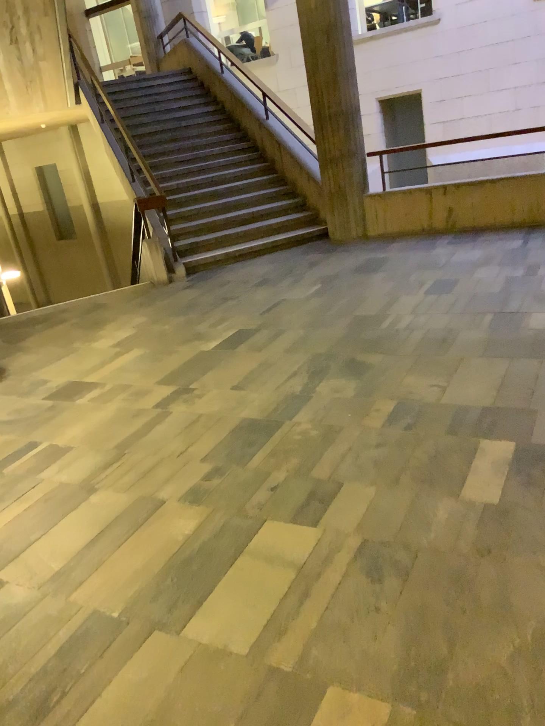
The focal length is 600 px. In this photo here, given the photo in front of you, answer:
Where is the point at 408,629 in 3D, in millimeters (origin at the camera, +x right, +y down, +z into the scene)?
(402, 802, 1763)

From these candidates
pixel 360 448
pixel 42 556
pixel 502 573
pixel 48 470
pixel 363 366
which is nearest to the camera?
pixel 502 573

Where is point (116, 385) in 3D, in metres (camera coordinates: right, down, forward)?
(-1.04, 0.21, 4.06)

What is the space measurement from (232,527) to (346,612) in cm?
65

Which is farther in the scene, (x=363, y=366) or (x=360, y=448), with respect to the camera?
(x=363, y=366)

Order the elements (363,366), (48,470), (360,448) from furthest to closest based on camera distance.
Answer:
1. (363,366)
2. (48,470)
3. (360,448)

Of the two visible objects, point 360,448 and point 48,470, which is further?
point 48,470

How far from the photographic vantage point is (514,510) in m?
2.17

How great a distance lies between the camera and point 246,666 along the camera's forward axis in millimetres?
1748

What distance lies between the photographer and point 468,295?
4.52m

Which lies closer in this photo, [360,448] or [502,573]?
[502,573]

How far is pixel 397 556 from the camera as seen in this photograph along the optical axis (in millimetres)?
2057

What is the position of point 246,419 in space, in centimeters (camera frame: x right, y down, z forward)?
(-13, 35, 325)

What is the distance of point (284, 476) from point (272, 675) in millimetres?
1023

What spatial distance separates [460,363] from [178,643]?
2242 millimetres

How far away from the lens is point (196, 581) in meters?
2.12

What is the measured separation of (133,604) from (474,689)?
1121 millimetres

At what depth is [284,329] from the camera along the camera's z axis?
4562mm

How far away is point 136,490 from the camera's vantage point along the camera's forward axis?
9.05 feet

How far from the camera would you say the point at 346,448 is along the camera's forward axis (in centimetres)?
279

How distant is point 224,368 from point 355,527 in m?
1.96

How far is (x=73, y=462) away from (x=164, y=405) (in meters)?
0.66

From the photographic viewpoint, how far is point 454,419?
286 cm
